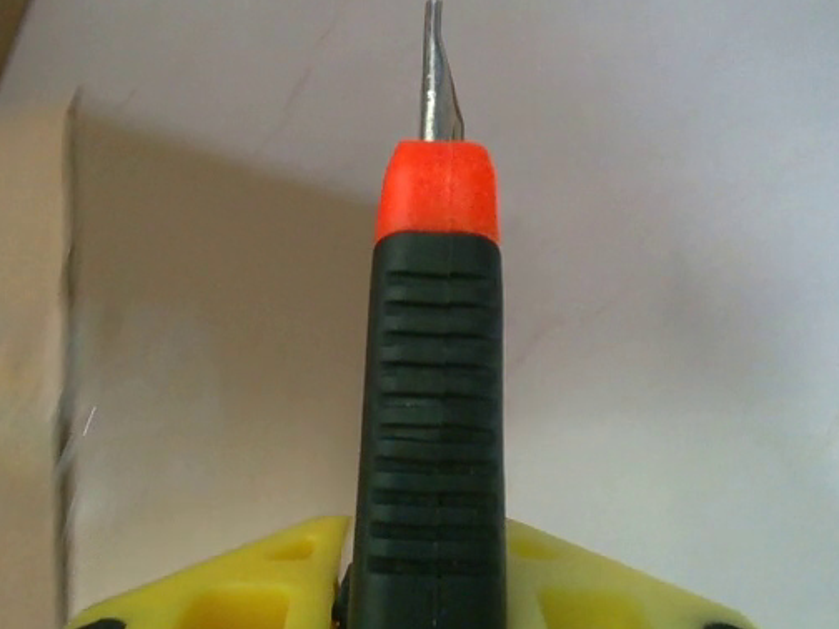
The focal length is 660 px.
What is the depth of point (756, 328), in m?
0.22
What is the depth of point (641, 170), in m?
0.24
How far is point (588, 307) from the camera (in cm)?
24.8
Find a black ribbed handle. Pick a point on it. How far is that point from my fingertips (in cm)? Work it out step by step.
Where the fingertips would meet: at (413, 550), depth ≈ 9.4 cm
Black ribbed handle: at (428, 623), depth ≈ 5.9 cm
Ahead = object depth − fingertip depth = 5.9 − 9.4 = -3.5 cm
Right of the fingertips ≈ 0.1 cm
Down from the fingertips ≈ -0.6 cm
Distance = √(ahead² + right² + down²) = √((-3.5)² + 0.1² + (-0.6)²) = 3.6 cm
